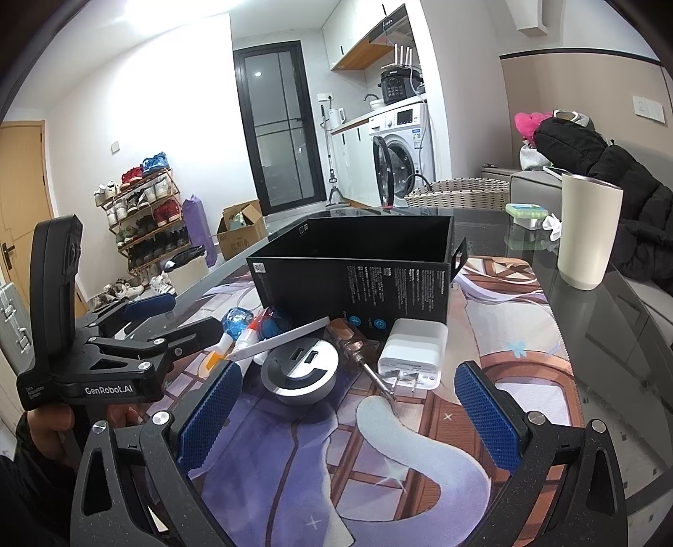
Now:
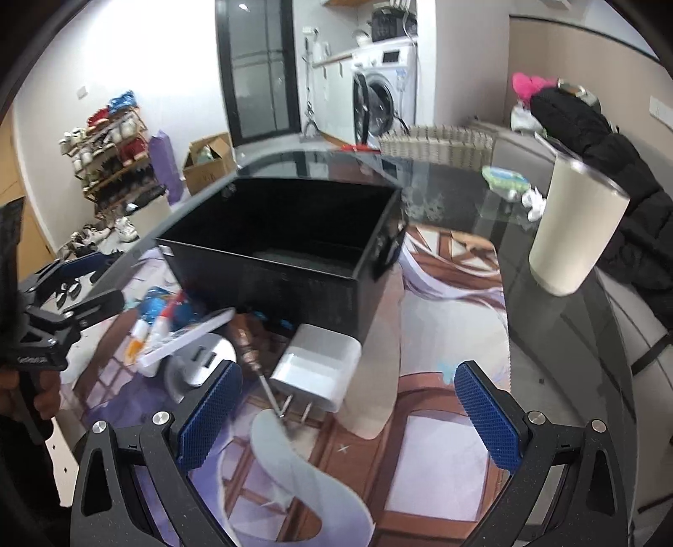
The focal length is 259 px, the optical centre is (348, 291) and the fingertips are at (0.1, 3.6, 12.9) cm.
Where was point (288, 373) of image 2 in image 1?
[397, 351]
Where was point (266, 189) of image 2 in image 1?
[337, 225]
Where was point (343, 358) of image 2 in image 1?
[439, 337]
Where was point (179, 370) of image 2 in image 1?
[277, 369]
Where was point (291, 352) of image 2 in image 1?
[393, 338]
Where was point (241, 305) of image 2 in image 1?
[334, 313]
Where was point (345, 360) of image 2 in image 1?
[441, 338]
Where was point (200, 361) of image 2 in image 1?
[300, 358]
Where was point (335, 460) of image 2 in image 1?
[442, 428]
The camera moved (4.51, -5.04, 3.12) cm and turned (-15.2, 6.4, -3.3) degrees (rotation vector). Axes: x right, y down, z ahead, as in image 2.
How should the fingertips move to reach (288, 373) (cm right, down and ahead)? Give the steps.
Match in image 1: (397, 351)
Lens distortion: small
Corrected for the turn = (397, 351) rotated by (15.2, -6.4, 3.3) degrees = (365, 283)
Disparity in y = 283 - 373 = -90 px
Pixels from centre = 283 - 291 = -8 px
Depth = (focal length * move down - pixels from centre * move ahead) / disparity = (259 * (-5.04) - (-8) * 3.12) / (-90) = (-1305.36 - (-24.96)) / (-90) = -1280.4 / (-90) = 14.2 cm
Right of the camera ≈ -3.5 cm
Down from the camera ≈ 4.7 cm
From the fingertips = (right, down, depth) - fingertips = (-3.5, 4.7, 14.2) - (0.1, 3.6, 12.9) = (-3.6, 1.1, 1.3) cm
Between the fingers? maybe
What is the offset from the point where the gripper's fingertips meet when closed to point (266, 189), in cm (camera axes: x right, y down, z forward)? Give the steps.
Match in image 1: (337, 225)
Lens distortion: too large to triangulate
Estimated depth ≈ 23.8 cm
Right of the camera ≈ -8.3 cm
Down from the camera ≈ -10.4 cm
From the fingertips = (right, down, depth) - fingertips = (-8.3, -10.4, 23.8) - (0.1, 3.6, 12.9) = (-8.4, -14.0, 10.9) cm
Between the fingers? no
